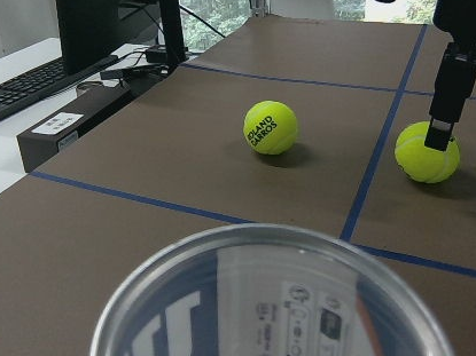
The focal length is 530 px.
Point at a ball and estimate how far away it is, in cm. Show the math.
Pixel: (270, 125)
Endpoints: (243, 127), (297, 127)
Span in the image = 297 - 243 = 54 px
Real span ~ 6.7 cm
Depth = focal length * real span / span in the image = 530 * 6.7 / 54 = 65.8 cm
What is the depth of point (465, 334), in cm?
40.8
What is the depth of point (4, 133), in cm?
102.4
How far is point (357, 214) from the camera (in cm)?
55.6
